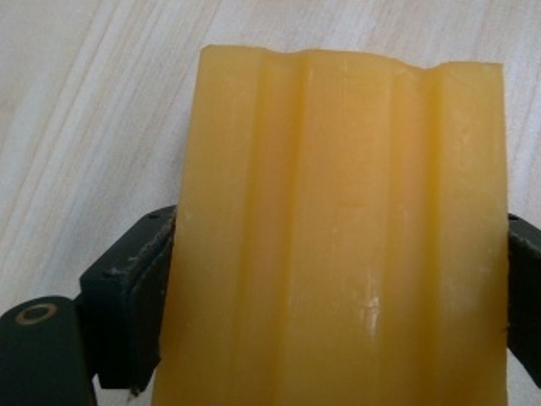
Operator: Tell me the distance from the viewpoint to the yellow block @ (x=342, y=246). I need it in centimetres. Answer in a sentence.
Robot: The depth is 6.7 centimeters.
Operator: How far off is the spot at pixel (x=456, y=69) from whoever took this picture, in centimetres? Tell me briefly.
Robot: About 8.2 centimeters.
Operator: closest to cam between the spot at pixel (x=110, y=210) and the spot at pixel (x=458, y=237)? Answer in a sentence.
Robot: It's the spot at pixel (x=458, y=237).
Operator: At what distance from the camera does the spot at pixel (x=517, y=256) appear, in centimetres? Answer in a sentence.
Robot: Its depth is about 7.1 centimeters.
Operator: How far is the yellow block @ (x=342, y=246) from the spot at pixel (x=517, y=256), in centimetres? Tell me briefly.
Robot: 3.7 centimeters
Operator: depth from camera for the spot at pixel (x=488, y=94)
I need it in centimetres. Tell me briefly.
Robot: Roughly 8.0 centimeters from the viewpoint.
